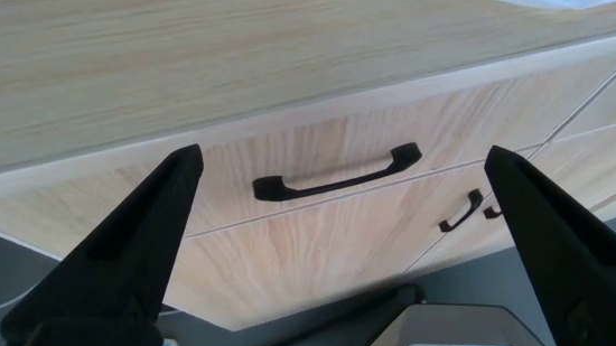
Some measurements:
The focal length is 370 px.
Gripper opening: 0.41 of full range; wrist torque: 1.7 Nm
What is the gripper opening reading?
The gripper opening reads 0.41 of full range.

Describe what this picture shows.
Two black gripper fingers are in front of a light wood cabinet with dark handles, beneath a wooden top.

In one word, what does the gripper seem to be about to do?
Opening

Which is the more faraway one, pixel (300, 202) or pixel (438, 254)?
pixel (438, 254)

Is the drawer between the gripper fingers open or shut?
The drawer looks shut.

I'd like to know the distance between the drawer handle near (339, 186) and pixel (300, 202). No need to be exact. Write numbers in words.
six centimetres

